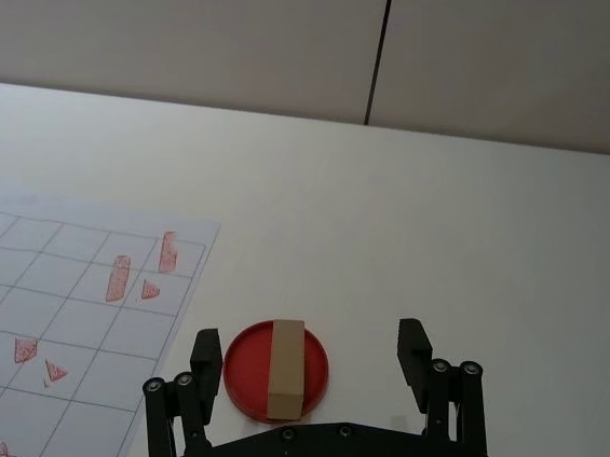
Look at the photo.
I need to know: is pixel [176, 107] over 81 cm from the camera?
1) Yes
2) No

2

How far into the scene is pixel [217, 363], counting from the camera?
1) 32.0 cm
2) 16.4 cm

2

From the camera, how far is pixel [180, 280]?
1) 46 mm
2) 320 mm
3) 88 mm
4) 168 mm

2

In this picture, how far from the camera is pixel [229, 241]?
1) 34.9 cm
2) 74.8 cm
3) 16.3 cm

1

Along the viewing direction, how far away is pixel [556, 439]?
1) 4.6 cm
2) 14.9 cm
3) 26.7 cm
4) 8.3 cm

3

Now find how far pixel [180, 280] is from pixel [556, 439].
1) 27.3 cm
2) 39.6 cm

1

